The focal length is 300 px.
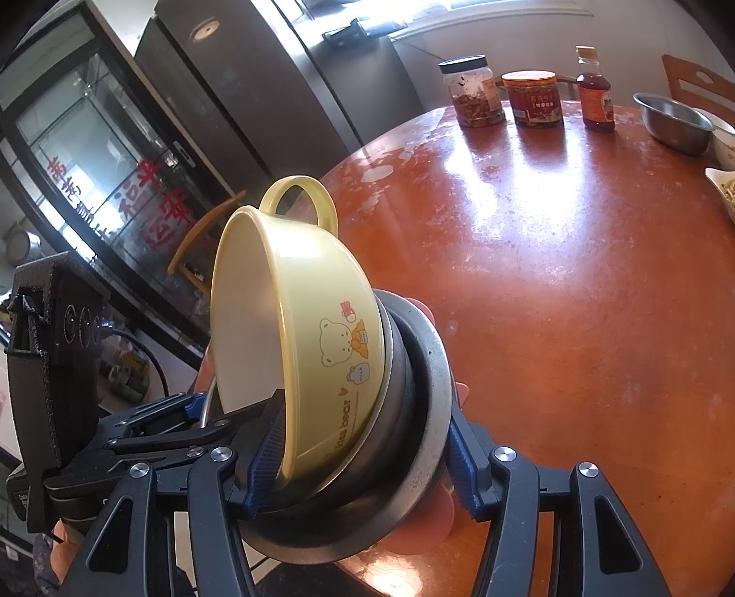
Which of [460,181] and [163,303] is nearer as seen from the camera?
[460,181]

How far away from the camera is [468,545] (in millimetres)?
120

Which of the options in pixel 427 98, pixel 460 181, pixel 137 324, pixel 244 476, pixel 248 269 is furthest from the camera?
pixel 137 324

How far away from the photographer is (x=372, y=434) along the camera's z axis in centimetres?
9.7

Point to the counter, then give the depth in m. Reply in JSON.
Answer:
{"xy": [587, 279], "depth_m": 0.195}

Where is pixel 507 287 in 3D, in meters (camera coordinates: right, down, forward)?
(0.117, -0.010, 0.227)

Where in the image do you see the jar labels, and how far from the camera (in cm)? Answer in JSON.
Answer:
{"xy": [534, 103], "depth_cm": 35.6}

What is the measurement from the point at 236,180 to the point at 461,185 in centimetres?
141.1

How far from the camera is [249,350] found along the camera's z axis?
0.156 m

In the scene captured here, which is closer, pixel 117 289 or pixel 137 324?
pixel 117 289

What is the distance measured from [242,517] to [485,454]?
0.236 ft

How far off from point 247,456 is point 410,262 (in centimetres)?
25.3

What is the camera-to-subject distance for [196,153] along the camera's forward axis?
1.318 metres

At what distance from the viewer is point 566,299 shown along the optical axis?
0.195 metres

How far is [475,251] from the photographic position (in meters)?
0.269

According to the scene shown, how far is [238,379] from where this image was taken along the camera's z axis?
0.506ft

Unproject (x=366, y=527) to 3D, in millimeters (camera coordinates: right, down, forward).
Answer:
(0, 80, 81)

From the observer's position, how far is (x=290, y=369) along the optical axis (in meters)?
0.076

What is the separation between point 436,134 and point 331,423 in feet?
1.913
